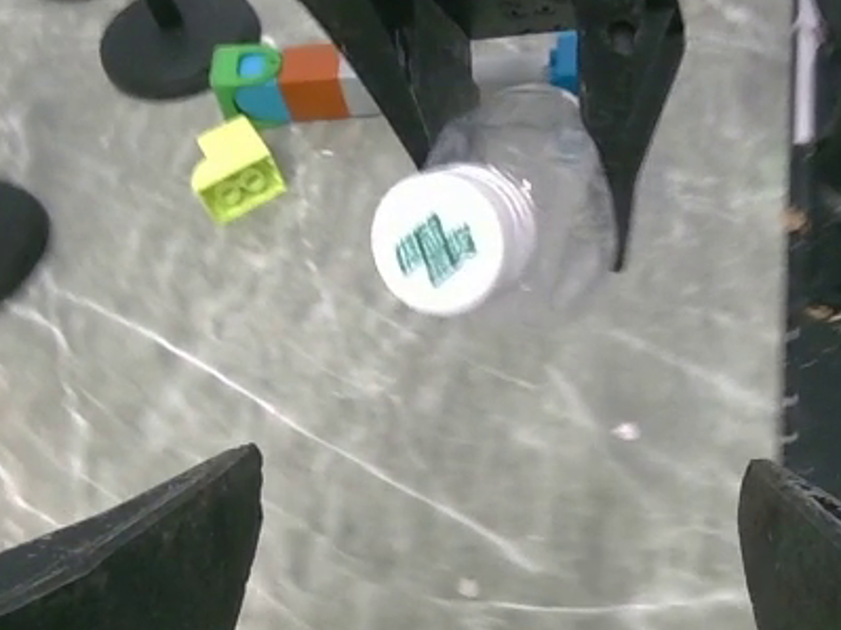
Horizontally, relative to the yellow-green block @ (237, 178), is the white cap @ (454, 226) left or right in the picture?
Right

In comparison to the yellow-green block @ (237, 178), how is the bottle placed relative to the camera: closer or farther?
Closer

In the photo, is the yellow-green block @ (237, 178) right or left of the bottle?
Left

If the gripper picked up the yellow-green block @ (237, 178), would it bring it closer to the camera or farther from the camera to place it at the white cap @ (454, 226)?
Closer

